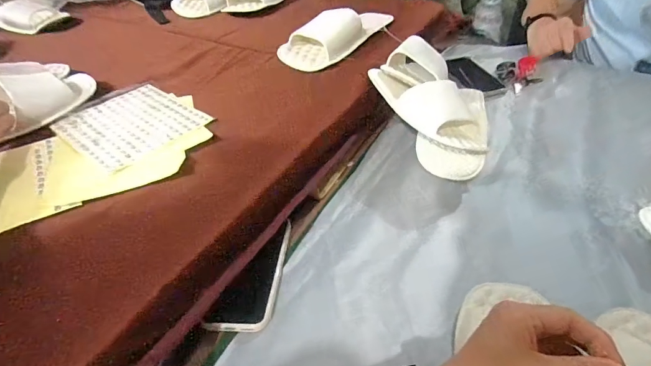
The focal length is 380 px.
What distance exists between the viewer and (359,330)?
41.7cm

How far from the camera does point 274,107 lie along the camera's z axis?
557 mm

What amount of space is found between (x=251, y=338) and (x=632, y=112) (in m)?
0.771

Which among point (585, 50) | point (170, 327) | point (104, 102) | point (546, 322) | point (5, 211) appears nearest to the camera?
point (546, 322)

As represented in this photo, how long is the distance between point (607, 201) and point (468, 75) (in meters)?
0.397

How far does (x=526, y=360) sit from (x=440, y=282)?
0.166 metres

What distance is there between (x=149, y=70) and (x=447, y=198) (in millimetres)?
546

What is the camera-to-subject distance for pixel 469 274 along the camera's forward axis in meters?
0.460

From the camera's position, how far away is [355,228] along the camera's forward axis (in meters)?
0.519

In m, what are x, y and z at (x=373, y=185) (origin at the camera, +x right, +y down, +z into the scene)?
(0.072, 0.004, 0.576)

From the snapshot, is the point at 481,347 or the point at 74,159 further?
the point at 74,159

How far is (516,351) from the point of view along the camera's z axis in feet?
0.958

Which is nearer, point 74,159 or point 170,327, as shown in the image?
point 170,327

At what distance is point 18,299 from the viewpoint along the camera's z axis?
1.068 ft

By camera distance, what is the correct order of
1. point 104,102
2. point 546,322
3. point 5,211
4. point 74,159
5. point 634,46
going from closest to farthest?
1. point 546,322
2. point 5,211
3. point 74,159
4. point 104,102
5. point 634,46

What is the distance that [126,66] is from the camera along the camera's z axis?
67.6 centimetres

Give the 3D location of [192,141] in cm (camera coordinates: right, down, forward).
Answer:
(-17.1, -5.3, 48.9)

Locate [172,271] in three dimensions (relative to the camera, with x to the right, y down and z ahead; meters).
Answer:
(-0.143, 0.083, 0.355)

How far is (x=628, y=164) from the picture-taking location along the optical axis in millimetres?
604

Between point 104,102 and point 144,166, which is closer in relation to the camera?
point 144,166

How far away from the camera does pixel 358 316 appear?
0.428 m

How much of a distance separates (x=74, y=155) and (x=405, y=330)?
446mm

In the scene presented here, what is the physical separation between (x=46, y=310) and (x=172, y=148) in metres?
0.224
